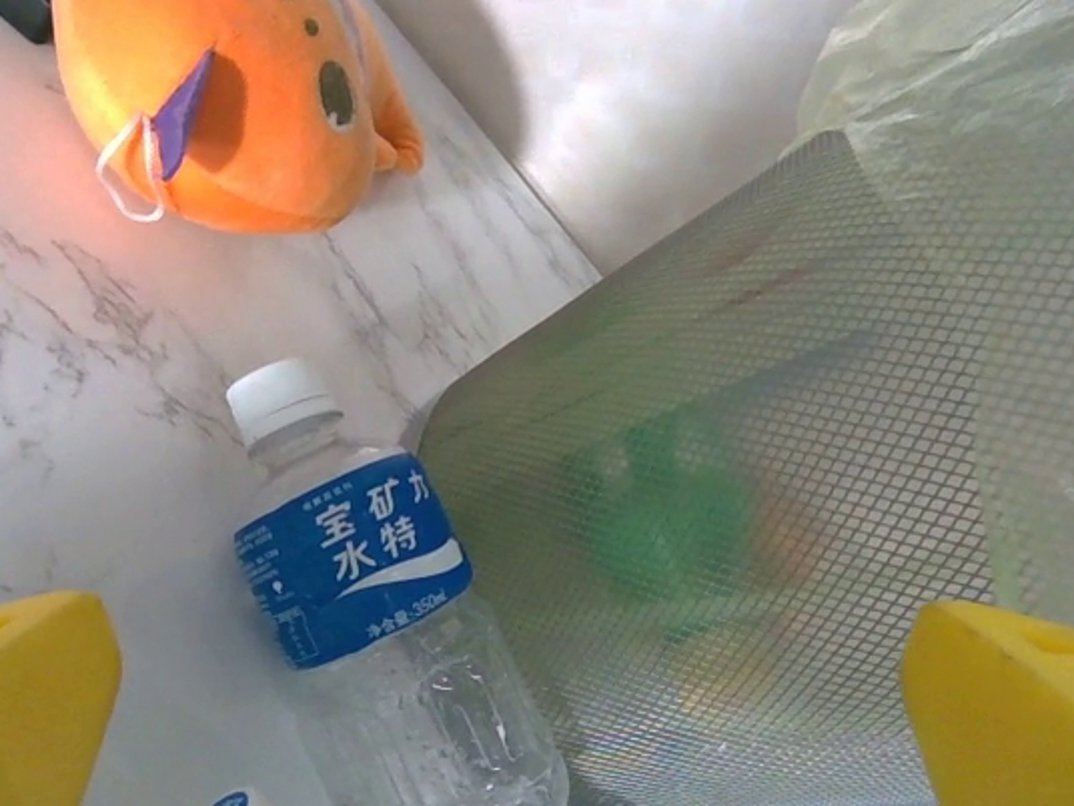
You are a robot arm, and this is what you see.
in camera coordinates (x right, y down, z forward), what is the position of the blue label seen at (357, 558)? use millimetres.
(-40, 46, 220)
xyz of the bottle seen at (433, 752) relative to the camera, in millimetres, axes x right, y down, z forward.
(-19, 101, 219)
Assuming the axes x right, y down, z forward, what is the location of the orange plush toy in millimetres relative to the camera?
(-81, -93, 232)
